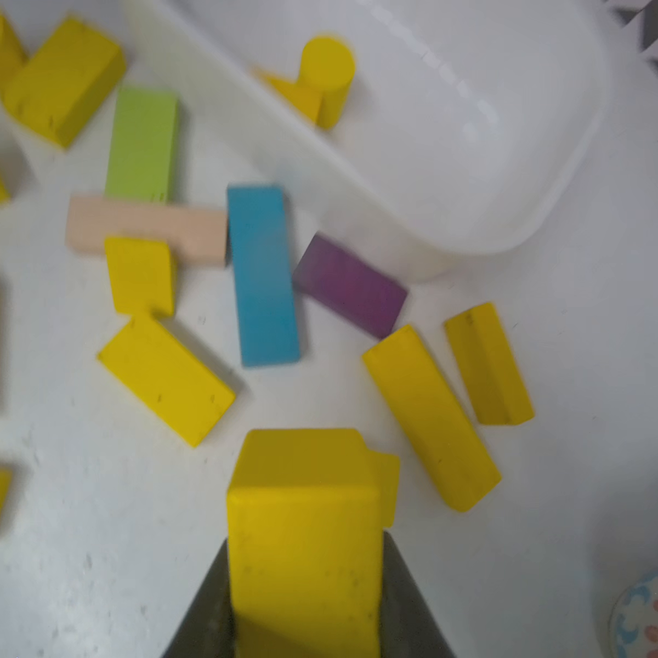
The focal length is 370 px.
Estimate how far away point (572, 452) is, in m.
0.23
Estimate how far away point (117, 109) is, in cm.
19.5
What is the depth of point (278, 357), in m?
0.19
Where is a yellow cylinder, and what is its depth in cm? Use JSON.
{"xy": [327, 68], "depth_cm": 20.0}
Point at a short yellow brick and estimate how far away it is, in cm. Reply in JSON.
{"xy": [301, 501], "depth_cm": 6.7}
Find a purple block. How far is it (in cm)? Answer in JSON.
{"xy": [350, 285], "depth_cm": 20.1}
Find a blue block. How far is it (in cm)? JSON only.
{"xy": [262, 274], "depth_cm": 19.4}
